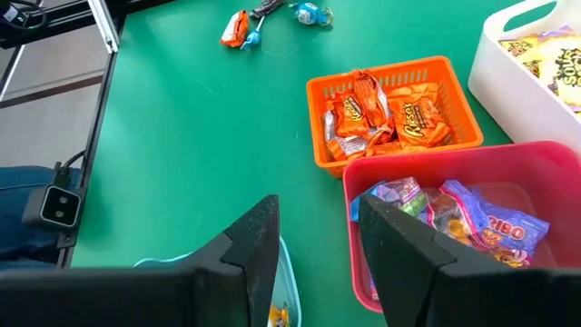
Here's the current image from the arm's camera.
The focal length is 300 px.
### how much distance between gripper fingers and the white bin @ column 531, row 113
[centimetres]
The white bin @ column 531, row 113 is 27.8 centimeters away.

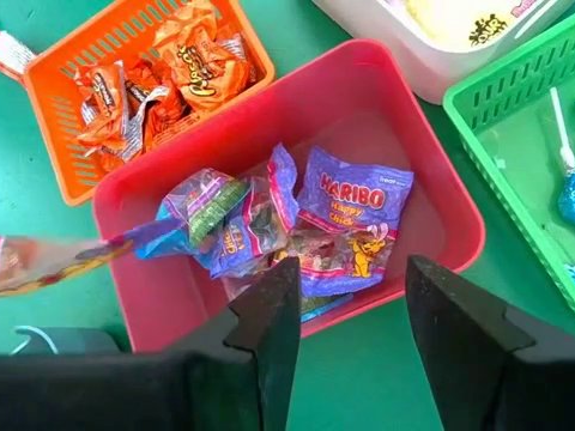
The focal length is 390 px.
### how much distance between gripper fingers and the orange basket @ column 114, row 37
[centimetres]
The orange basket @ column 114, row 37 is 25.8 centimeters away.

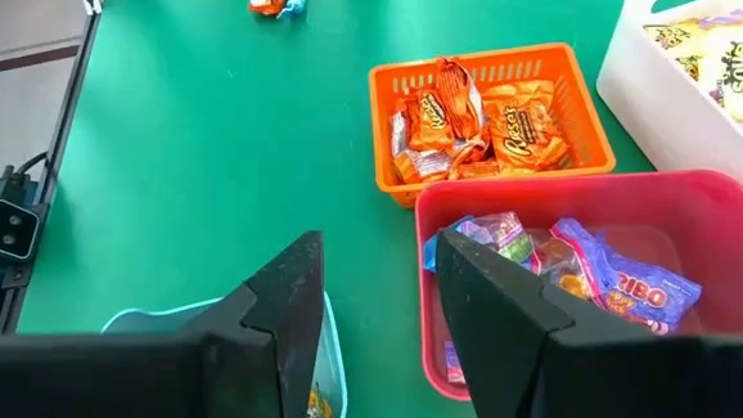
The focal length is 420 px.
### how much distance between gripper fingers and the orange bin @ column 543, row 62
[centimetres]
The orange bin @ column 543, row 62 is 28.2 centimeters away.

